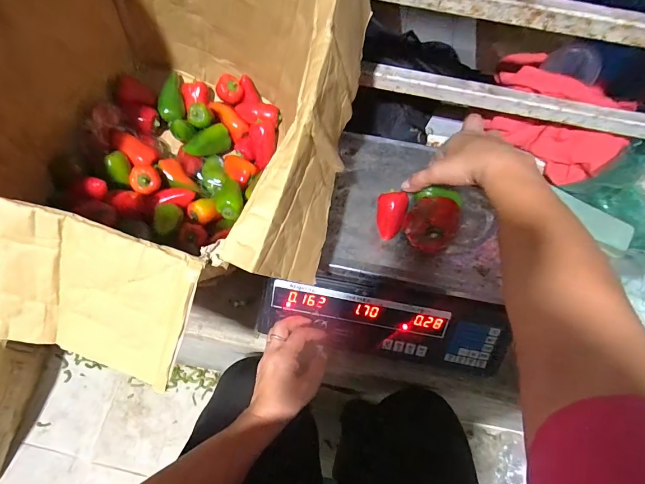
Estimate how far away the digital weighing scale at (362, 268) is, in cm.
49.4
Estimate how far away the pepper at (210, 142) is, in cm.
56.6
